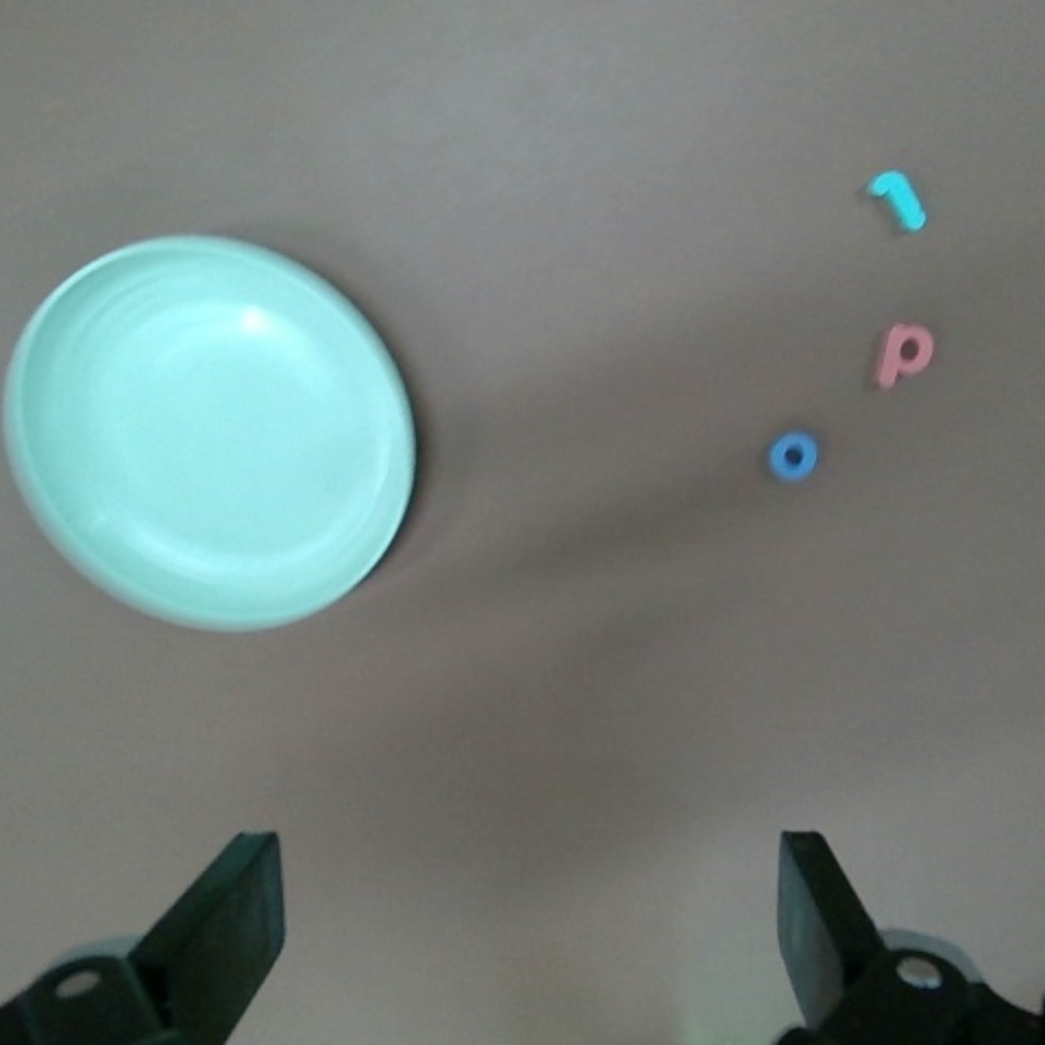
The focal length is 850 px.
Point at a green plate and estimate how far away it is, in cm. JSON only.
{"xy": [210, 429], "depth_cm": 43.8}
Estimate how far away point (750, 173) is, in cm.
41.3
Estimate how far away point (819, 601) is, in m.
0.488
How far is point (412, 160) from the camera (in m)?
0.406
